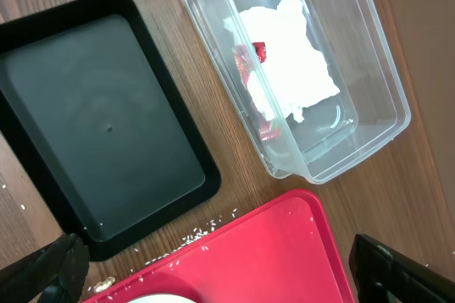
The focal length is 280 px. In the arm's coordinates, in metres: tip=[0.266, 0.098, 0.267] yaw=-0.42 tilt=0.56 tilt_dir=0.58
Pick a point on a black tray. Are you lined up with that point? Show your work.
Black tray: pixel (64, 69)
Spot straight below the gripper: (149, 177)
Gap right in the picture ~ -0.101 m
Gap up in the picture ~ 0.131 m
Picture right, in the arm's axes = (cos(yaw), sin(yaw)) = (cos(-0.42), sin(-0.42)) = (0.913, -0.408)
Picture up, in the arm's axes = (-sin(yaw), cos(yaw)) = (0.408, 0.913)
Move = gap right * picture right + gap up * picture up = -0.101 * (0.913, -0.408) + 0.131 * (0.408, 0.913) = (-0.039, 0.161) m
New position = tip + move = (0.266, 0.098) + (-0.039, 0.161) = (0.227, 0.259) m
Distance to move = sqrt((-0.039)**2 + 0.161**2) = 0.166 m
Lined up (within 0.02 m)? 0.166 >= 0.02, so no
